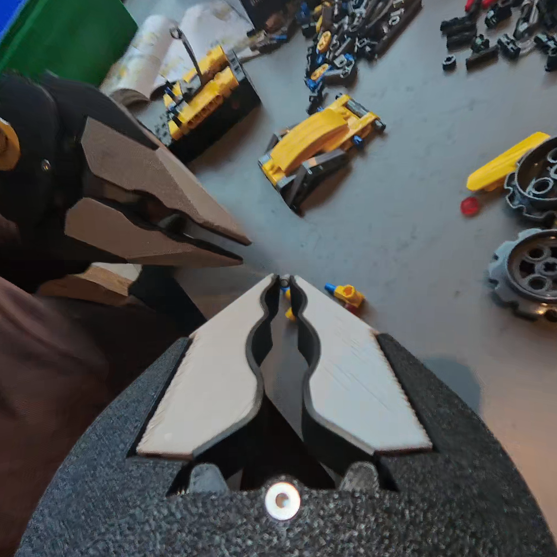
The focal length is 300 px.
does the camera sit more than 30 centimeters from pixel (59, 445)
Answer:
no
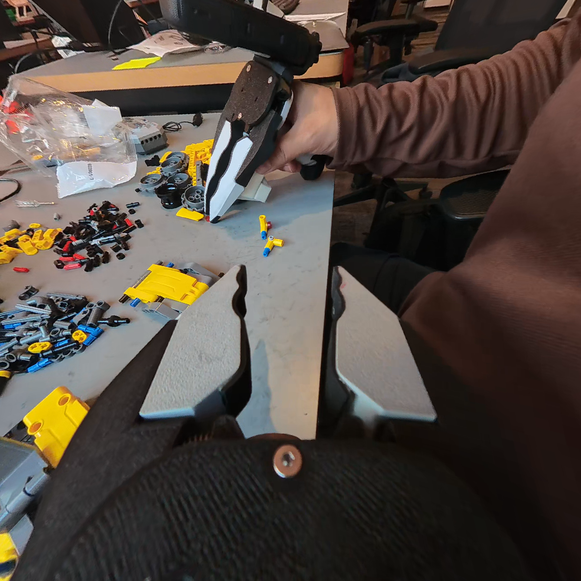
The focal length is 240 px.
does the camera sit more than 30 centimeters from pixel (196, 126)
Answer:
yes
